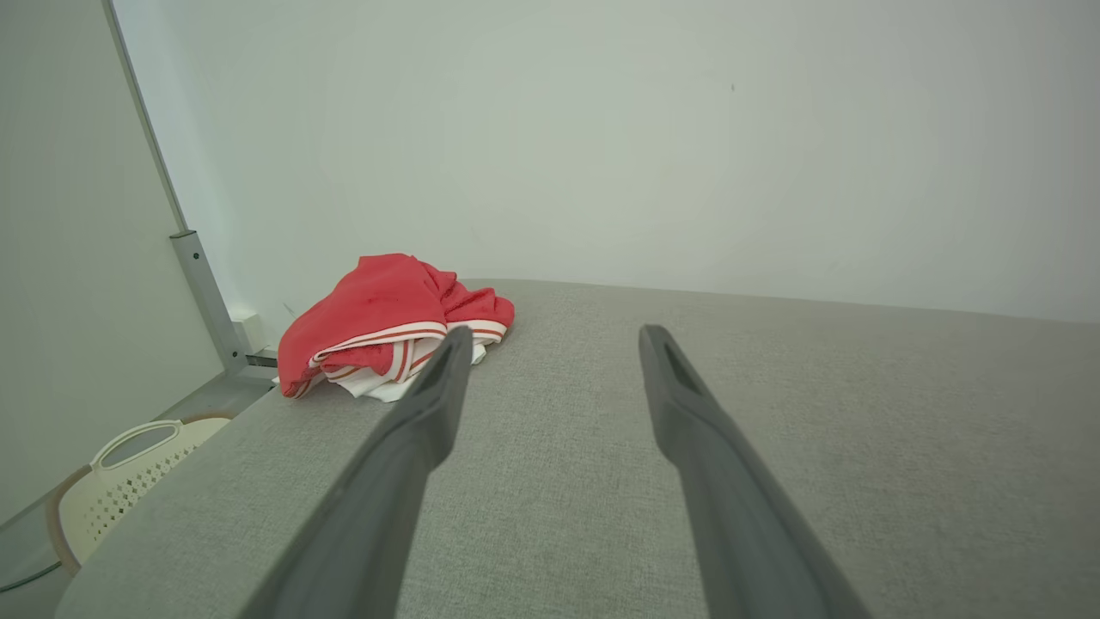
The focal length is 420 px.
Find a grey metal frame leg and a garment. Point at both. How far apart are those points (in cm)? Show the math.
Grey metal frame leg: at (207, 302), depth ≈ 85.9 cm
Garment: at (377, 322), depth ≈ 34.9 cm
Difference in the image plane ≈ 58.5 cm
Depth difference = 85.9 - 34.9 = 51.0 cm
Distance = √(difference in the image plane² + depth difference²) = √(58.5² + 51.0²) = 77.6 cm
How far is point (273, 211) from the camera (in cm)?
82.8
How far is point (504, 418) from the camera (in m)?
0.32
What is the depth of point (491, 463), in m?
0.28
